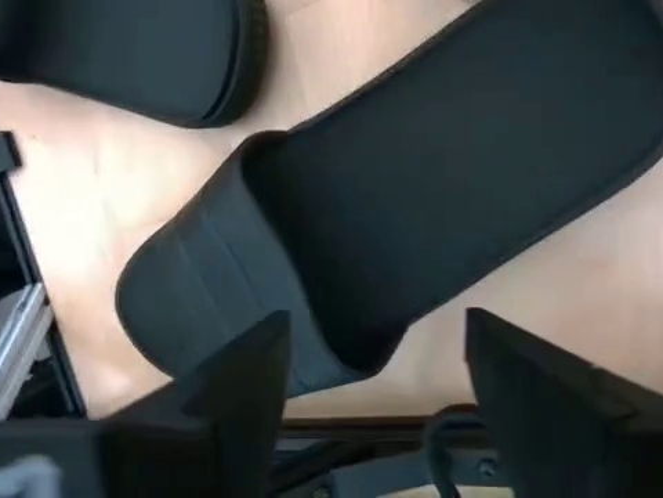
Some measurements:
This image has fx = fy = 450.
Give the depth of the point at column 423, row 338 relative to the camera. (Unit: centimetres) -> approx. 21.6 cm
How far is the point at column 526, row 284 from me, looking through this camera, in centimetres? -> approx. 19.1 cm
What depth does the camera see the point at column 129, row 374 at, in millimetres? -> approx. 311 mm
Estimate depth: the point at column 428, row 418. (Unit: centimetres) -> approx. 22.3 cm
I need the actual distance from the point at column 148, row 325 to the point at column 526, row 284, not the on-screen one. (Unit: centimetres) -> approx. 18.7 cm
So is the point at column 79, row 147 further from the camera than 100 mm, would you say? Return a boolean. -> true
